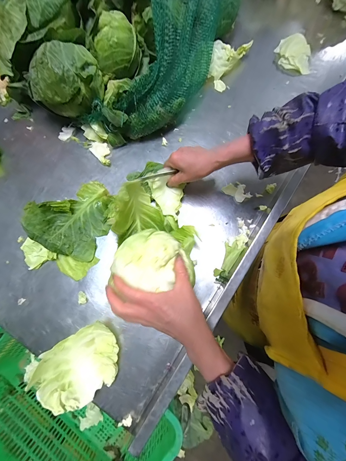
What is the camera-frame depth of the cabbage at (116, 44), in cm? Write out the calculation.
Edges: (110, 10), (121, 78)
Real span across the view ≈ 15.5 cm
Apparent span = √((121 − 110)² + (78 − 10)²) = 69 px
Focal length ≈ 210 px
Distance = focal length × real span ÷ apparent span = 210 × 15.5 ÷ 69 = 47.2 cm
